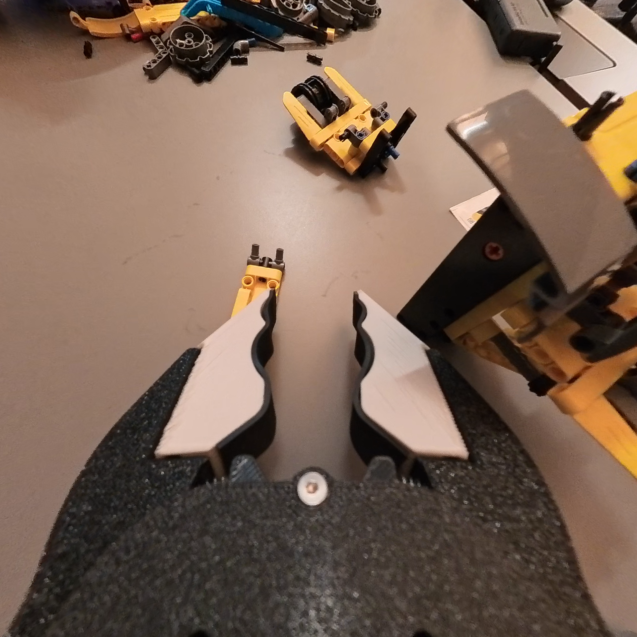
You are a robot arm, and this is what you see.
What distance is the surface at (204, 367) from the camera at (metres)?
Around 0.085 metres

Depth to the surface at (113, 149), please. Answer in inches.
Around 8.2 inches

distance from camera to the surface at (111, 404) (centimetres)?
Around 14.6 centimetres

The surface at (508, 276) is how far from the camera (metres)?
Around 0.098 metres

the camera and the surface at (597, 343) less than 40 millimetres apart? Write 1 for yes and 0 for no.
0

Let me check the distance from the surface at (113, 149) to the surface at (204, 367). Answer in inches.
Around 9.0 inches

